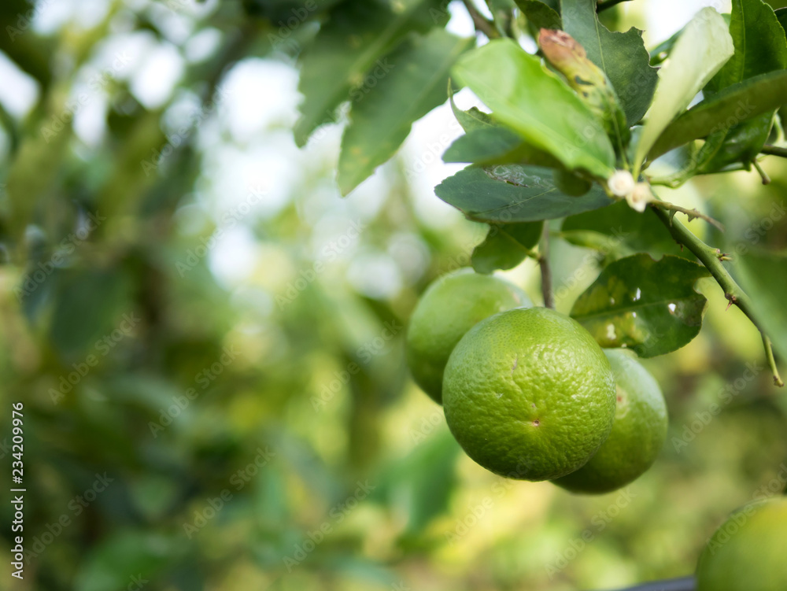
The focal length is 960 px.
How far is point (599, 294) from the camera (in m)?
0.294
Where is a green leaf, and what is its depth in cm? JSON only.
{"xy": [513, 194], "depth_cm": 25.8}
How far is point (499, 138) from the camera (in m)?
0.226
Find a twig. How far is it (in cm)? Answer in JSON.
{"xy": [545, 268], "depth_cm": 30.4}
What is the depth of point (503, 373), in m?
0.259
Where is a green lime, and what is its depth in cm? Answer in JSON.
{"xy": [530, 394], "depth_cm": 25.9}
